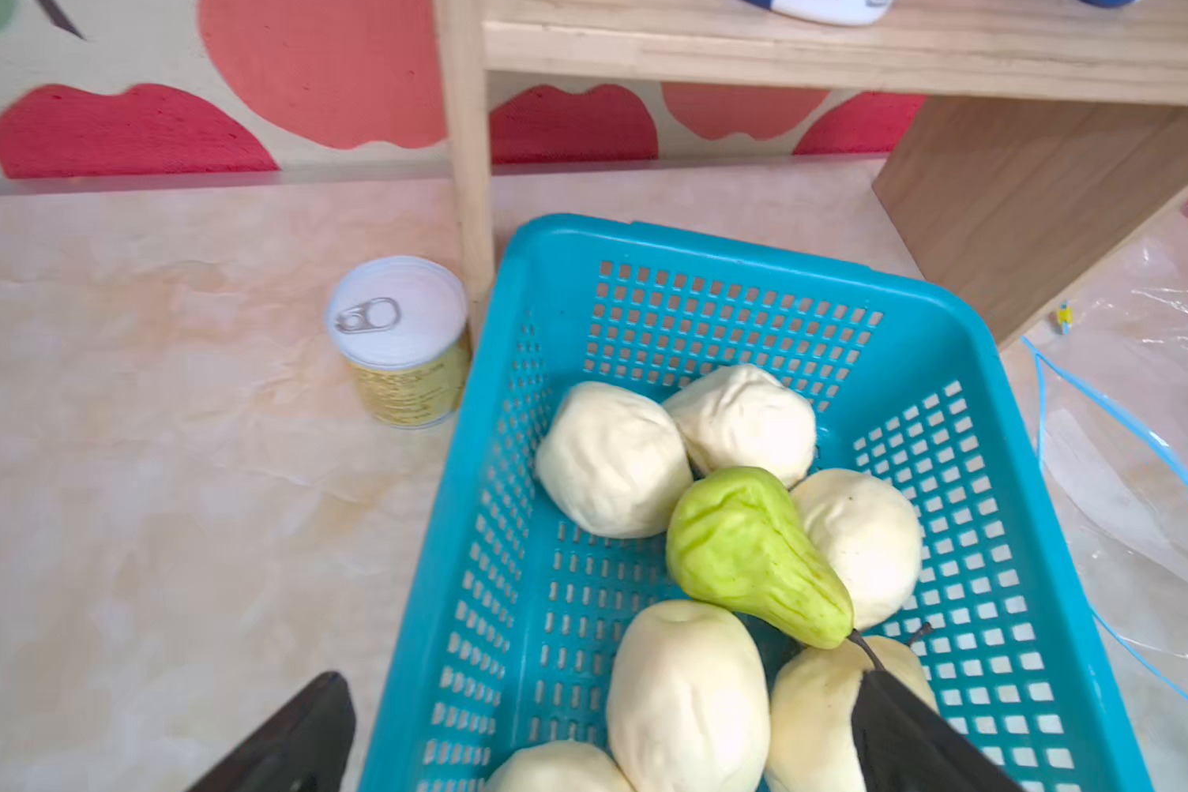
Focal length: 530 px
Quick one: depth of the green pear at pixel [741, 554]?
It's 231 mm away.

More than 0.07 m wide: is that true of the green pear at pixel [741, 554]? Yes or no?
No

